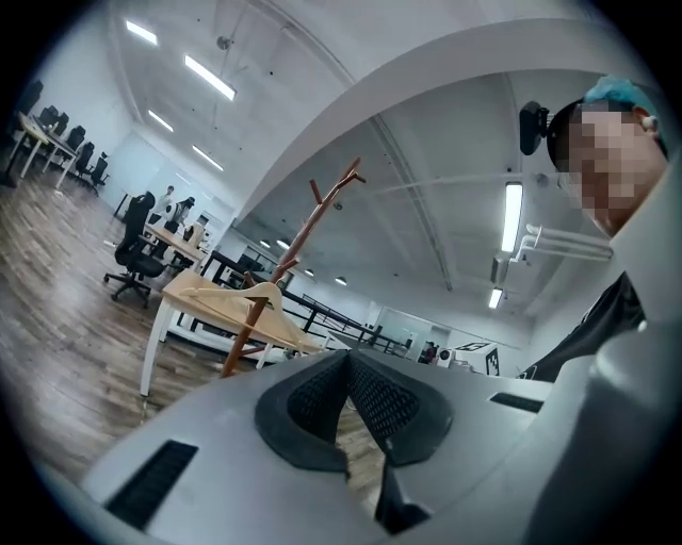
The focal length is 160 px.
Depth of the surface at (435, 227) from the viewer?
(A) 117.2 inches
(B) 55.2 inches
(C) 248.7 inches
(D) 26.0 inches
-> (A) 117.2 inches
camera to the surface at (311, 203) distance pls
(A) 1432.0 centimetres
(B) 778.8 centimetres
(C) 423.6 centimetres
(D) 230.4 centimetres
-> (C) 423.6 centimetres
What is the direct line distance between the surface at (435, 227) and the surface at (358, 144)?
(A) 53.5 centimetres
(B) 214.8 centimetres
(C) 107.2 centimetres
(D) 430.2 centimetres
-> (B) 214.8 centimetres
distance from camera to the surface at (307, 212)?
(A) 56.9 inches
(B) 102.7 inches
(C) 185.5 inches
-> (C) 185.5 inches
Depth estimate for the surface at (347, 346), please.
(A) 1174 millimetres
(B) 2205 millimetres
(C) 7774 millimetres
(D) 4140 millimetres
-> (B) 2205 millimetres
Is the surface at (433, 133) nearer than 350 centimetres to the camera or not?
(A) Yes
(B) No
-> (A) Yes
